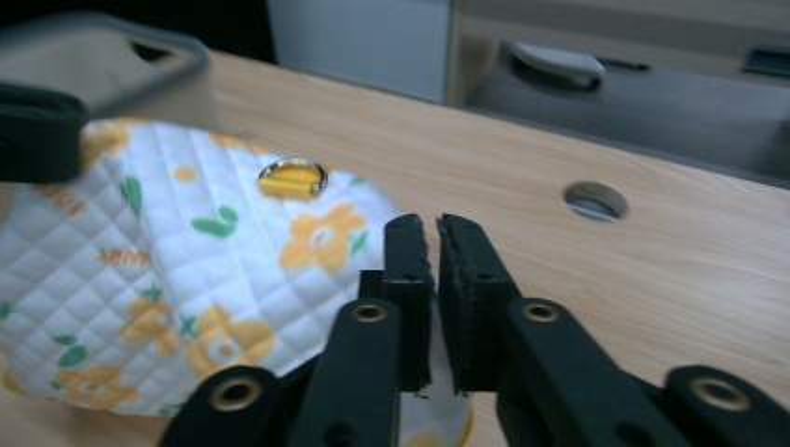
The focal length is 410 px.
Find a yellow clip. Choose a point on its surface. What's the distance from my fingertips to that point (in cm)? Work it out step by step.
Where the fingertips would meet: at (426, 246), depth ~ 11.2 cm
Yellow clip: at (295, 177), depth ~ 14.0 cm
Ahead = object depth - fingertip depth = 14.0 - 11.2 = 2.8 cm
Right of the fingertips ~ -4.3 cm
Down from the fingertips ~ -2.2 cm
Total distance = sqrt(ahead**2 + right**2 + down**2) = sqrt(2.8**2 + (-4.3)**2 + (-2.2)**2) = 5.6 cm
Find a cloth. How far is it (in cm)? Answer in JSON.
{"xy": [179, 274], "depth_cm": 10.0}
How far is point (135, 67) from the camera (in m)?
0.41
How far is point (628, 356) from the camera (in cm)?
22.7
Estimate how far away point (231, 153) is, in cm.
15.1
